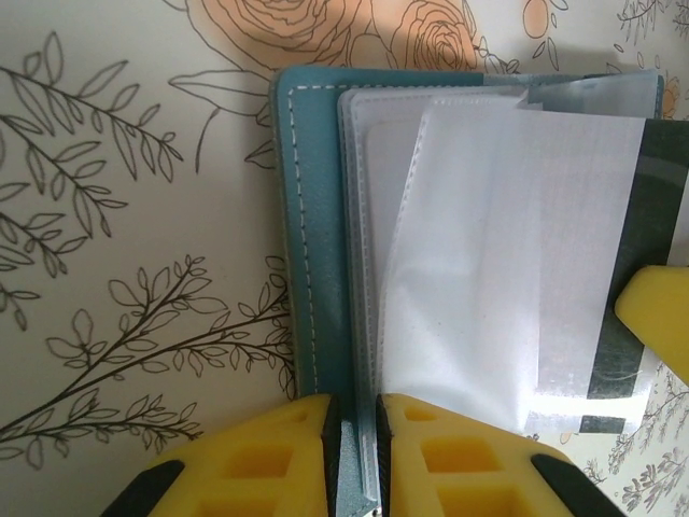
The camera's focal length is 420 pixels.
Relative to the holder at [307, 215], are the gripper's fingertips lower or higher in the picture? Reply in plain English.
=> The gripper's fingertips are lower in the picture.
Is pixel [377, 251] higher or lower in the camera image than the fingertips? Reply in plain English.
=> Pixel [377, 251] is higher in the camera image.
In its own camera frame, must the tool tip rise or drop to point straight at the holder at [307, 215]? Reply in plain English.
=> To aim directly at the holder at [307, 215], the end effector must shift, in its own camera frame, up.
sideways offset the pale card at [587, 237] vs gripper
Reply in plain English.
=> The horizontal offset in the image from the tool tip to the pale card at [587, 237] is 5.9 centimetres right.
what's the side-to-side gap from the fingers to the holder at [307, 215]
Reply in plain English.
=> In the left-right direction, the holder at [307, 215] is displaced from the claw by 1.0 centimetres left.
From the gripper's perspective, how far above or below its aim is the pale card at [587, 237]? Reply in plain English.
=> In the wrist view, the vertical jog that puts the tool tip in line with the pale card at [587, 237] is 3.1 centimetres up.
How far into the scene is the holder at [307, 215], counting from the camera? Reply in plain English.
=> The holder at [307, 215] has a depth from the camera of 8.1 centimetres.
